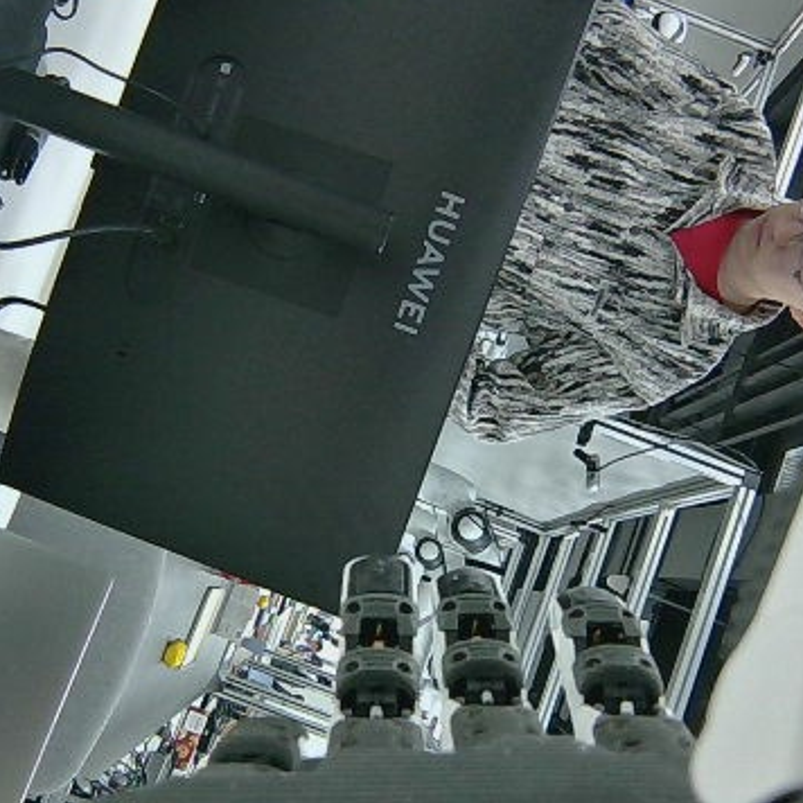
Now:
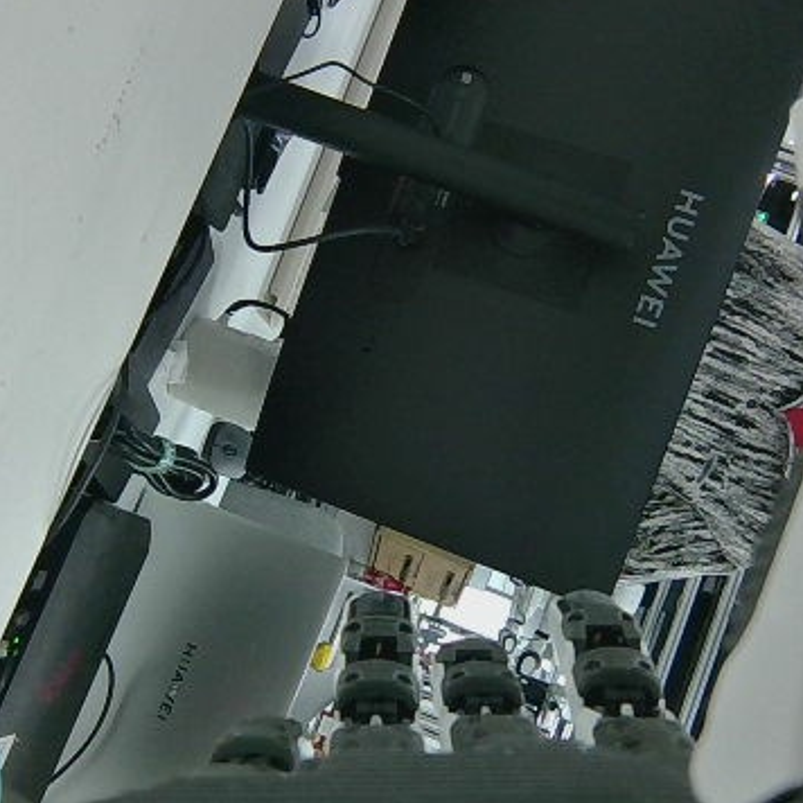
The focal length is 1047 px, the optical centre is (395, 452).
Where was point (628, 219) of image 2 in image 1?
[377, 223]
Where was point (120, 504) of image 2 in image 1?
out of view
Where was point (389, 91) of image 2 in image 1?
[134, 81]
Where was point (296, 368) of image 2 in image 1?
[44, 374]
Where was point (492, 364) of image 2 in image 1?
[251, 371]
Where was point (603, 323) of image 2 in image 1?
[363, 330]
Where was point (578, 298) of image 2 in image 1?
[338, 303]
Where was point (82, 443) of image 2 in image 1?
out of view
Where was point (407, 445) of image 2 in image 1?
[163, 456]
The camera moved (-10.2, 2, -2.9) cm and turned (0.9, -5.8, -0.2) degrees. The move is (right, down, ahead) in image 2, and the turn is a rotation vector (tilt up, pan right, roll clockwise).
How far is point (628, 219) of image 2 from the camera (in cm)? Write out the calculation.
Same point in image 1: (377, 223)
Lens distortion: small
Without the rotation = (377, 223) rotated by (-0.9, 5.8, 0.2) degrees = (484, 240)
Shift in x = 484 - 628 = -144 px
Pixels from centre = 484 - 395 = 89 px
Depth = (focal length · move right - pixels from centre · move ahead) / shift = (1047 · (-10.2) - 89 · (-2.9)) / (-144) = (-10679.4 - (-258.1)) / (-144) = -10421.3 / (-144) = 72.4 cm
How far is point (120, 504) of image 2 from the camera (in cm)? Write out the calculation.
Same point in image 1: out of view, so can't triangulate
Depth ≈ 91.5 cm
